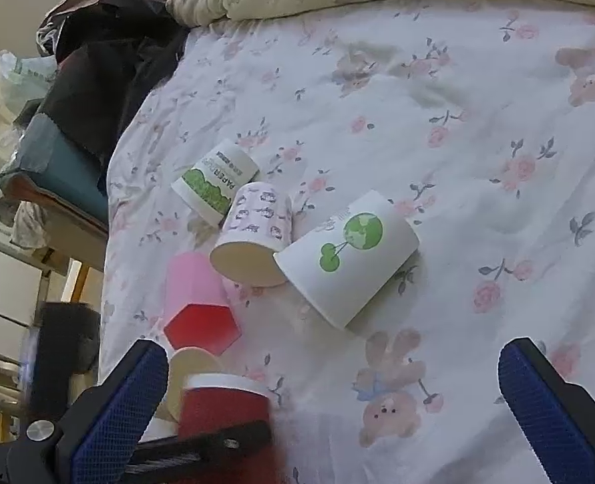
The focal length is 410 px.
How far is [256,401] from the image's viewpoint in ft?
0.82

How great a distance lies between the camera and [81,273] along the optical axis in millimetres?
2035

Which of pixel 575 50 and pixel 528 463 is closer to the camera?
pixel 528 463

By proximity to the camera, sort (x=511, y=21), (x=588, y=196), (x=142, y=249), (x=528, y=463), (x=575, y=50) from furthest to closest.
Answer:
(x=142, y=249) → (x=511, y=21) → (x=575, y=50) → (x=588, y=196) → (x=528, y=463)

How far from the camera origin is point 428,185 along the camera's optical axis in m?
0.30

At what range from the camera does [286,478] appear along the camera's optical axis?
26.5 centimetres

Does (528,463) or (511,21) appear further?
(511,21)

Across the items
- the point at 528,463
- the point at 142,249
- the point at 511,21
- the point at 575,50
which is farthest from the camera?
the point at 142,249

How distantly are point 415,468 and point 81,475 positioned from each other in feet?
0.66

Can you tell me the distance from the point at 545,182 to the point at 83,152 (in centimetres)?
76.8

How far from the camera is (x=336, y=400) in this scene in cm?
27.1

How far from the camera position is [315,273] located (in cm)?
25.3

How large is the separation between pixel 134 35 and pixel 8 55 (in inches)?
17.40

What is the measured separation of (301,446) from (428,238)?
6.95 inches

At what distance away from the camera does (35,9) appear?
127.0cm

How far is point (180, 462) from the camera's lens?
16.7 cm

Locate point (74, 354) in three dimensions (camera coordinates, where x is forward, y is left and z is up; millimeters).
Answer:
(172, 108, -54)

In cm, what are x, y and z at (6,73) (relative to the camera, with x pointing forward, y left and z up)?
(98.5, 94.3, 51.5)

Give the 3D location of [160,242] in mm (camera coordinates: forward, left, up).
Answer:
(515, 178, -1)

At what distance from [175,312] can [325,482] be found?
18.0 centimetres

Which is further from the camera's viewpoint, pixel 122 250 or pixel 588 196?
pixel 122 250

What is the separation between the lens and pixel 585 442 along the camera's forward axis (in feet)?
0.19

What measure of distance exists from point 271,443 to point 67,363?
0.13m
